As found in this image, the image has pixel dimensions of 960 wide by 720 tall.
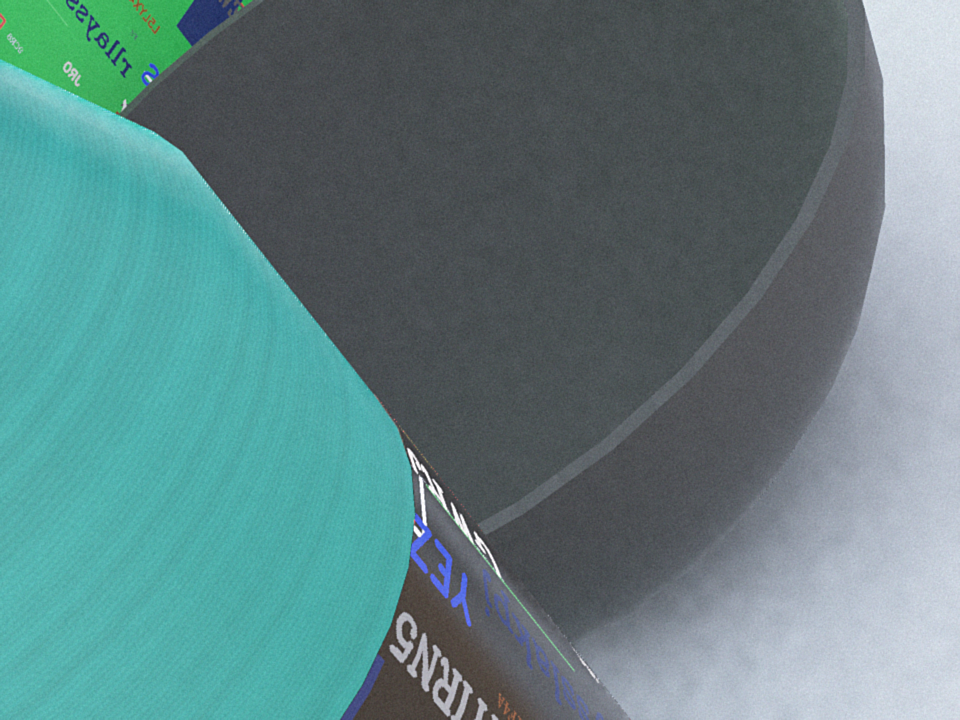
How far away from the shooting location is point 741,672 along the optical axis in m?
0.40

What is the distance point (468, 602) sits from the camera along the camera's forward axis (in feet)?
0.77

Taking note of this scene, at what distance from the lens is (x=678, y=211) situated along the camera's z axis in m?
0.48

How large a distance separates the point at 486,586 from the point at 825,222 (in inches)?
5.47

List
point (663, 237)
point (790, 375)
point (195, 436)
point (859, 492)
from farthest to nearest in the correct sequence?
1. point (663, 237)
2. point (859, 492)
3. point (790, 375)
4. point (195, 436)

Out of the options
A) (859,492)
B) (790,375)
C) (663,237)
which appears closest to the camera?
(790,375)

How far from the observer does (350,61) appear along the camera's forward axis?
49.7 centimetres

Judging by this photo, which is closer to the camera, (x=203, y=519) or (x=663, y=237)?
(x=203, y=519)

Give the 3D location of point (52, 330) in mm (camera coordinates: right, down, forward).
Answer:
(-35, -2, 195)

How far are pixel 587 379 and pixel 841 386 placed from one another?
0.05 m

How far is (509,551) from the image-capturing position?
35.2 cm

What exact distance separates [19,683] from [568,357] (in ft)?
0.93

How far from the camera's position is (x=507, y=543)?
35.0cm

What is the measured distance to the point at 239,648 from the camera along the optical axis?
8.16 inches

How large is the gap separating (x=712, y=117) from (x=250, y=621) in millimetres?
277

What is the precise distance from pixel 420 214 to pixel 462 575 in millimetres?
270

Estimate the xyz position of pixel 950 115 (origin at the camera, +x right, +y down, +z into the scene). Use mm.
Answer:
(92, -48, 471)

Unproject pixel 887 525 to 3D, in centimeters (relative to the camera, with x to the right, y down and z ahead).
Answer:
(6.9, 2.8, 40.8)

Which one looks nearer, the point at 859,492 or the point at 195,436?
the point at 195,436

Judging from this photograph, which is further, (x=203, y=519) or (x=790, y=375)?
(x=790, y=375)

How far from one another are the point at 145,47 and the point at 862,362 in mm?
186

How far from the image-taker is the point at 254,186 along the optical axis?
0.50 meters

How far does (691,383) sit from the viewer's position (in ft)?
1.15
